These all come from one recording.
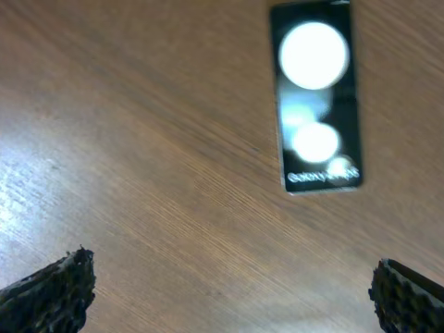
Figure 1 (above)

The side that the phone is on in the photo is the right.
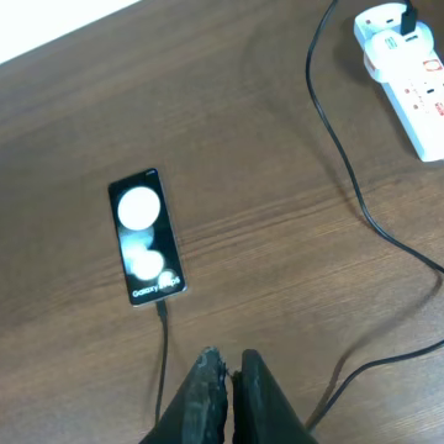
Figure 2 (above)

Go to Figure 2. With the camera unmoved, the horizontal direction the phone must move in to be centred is right.
